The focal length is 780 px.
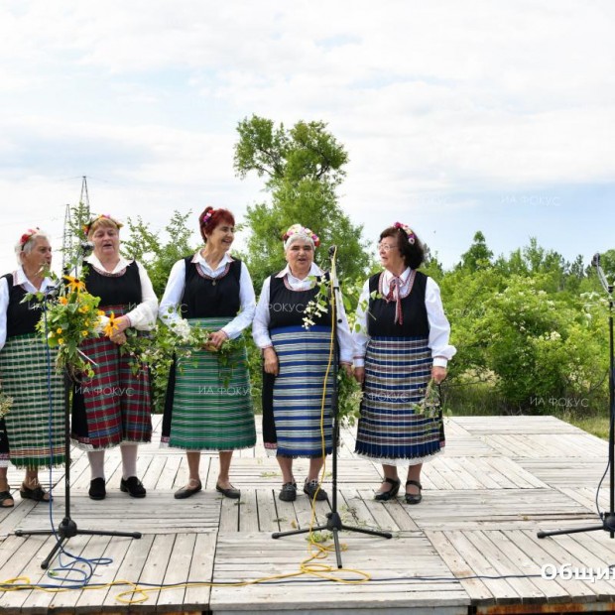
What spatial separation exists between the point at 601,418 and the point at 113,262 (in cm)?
588

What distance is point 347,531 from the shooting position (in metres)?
3.84

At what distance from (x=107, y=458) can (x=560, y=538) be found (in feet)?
10.1

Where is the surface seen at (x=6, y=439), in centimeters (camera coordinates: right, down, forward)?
(-166, 73, 429)

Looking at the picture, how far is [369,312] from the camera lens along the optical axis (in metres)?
4.27

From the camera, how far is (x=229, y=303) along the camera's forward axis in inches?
168

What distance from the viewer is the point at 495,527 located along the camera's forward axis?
3.95m

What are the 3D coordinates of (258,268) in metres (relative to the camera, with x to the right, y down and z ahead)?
(-0.79, -0.63, 12.46)

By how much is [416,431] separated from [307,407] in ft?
2.05

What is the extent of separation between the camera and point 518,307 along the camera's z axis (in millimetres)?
8242

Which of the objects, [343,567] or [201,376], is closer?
[343,567]

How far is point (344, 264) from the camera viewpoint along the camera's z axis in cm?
1327

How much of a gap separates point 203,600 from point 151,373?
172 centimetres

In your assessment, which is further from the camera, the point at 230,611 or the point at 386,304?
the point at 386,304

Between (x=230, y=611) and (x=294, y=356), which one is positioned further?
(x=294, y=356)

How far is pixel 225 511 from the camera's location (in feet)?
13.6

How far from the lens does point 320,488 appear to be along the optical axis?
14.5 ft

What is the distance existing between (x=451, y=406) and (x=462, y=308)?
1168mm

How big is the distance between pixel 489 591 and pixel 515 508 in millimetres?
1207

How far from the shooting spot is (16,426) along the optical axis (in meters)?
4.24

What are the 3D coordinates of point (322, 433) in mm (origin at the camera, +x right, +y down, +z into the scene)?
(82, 673, 4129)
